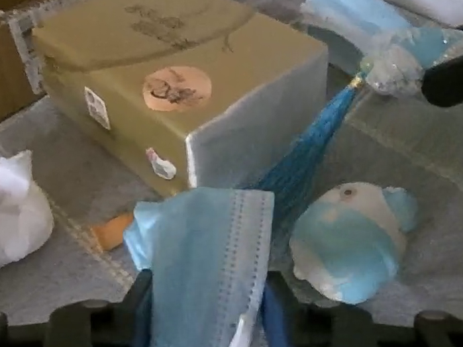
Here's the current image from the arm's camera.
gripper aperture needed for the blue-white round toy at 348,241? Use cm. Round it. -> around 4 cm
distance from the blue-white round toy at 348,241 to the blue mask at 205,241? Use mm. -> around 61 mm
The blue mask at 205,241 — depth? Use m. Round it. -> around 0.15 m
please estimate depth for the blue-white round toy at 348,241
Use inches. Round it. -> around 7 in
